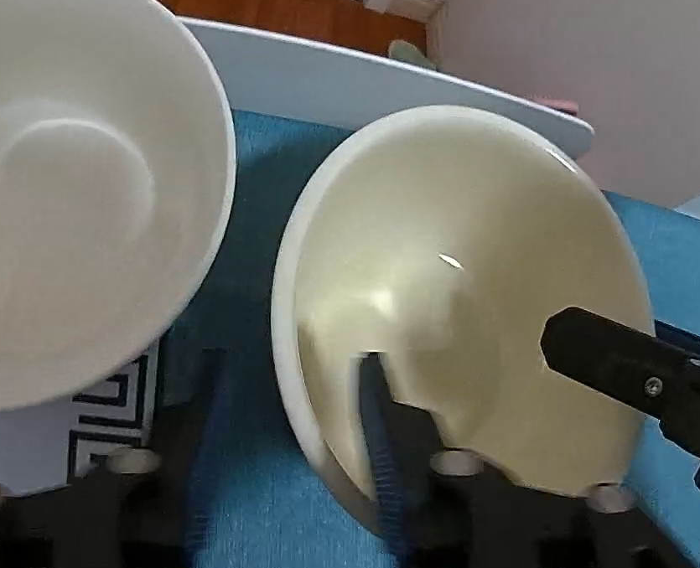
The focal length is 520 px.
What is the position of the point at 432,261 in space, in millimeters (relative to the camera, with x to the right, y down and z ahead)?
(26, -7, 158)

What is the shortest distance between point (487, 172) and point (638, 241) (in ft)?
0.425

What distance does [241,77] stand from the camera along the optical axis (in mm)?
152

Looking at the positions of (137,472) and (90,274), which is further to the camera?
(90,274)

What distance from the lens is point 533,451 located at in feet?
0.469

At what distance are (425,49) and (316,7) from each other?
0.963 ft

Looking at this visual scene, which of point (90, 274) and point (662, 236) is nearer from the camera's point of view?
point (90, 274)

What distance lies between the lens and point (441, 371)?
15.7 centimetres

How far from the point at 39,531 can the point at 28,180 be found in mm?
107

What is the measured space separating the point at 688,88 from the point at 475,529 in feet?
2.130

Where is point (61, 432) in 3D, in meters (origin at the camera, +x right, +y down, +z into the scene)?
(-0.077, 0.042, 0.119)

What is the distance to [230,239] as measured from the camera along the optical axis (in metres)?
0.152

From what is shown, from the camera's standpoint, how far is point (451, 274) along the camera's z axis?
0.160m

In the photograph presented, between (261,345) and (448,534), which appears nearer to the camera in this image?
(448,534)

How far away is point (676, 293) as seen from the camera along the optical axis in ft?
0.736

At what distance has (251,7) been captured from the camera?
104.9 centimetres

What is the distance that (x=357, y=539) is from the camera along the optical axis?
0.462ft

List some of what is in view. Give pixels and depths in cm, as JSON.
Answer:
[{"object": "cream bowl", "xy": [464, 293], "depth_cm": 16.1}]
